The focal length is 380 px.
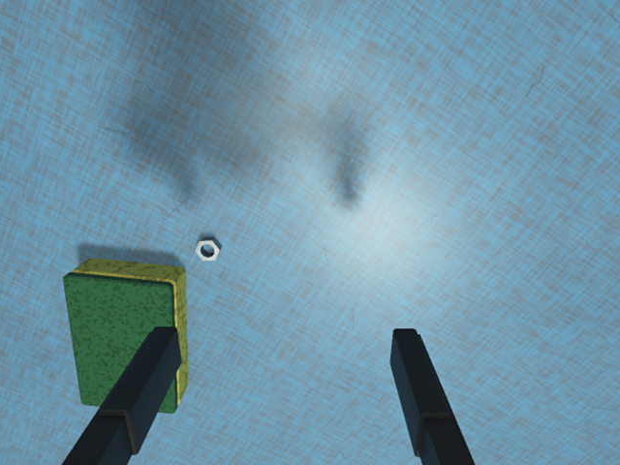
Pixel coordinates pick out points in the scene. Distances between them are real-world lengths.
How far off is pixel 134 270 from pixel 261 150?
10.4 cm

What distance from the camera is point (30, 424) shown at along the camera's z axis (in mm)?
294

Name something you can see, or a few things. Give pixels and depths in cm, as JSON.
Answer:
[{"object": "nut", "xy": [205, 254], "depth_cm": 23.4}, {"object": "sponge", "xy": [122, 321], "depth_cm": 22.5}]

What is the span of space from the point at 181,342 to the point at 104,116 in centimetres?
14.2

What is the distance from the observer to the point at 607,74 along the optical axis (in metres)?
0.19

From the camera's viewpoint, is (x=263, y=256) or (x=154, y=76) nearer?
(x=154, y=76)

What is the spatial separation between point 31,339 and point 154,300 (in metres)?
0.12

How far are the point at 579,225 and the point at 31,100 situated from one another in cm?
31.6

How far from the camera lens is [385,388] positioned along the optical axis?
269 millimetres

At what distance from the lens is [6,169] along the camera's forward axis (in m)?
0.22

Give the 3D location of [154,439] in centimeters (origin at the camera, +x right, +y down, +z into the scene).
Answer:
(-11.9, 15.8, 29.4)

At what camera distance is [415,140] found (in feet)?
0.69

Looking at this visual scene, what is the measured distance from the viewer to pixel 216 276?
0.24 m

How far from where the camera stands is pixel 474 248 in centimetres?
23.0

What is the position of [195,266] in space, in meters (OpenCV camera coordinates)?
(-0.072, 0.022, 0.241)

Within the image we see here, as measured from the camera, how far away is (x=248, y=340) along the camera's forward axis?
25.9 centimetres
